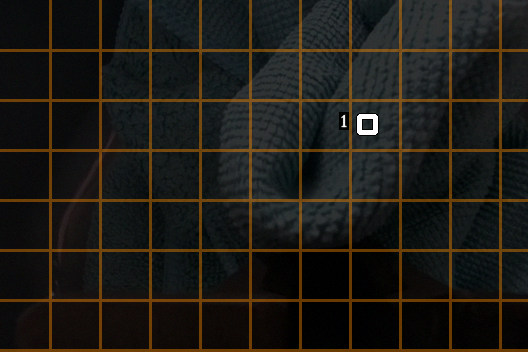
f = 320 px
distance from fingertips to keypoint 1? 5.1 centimetres
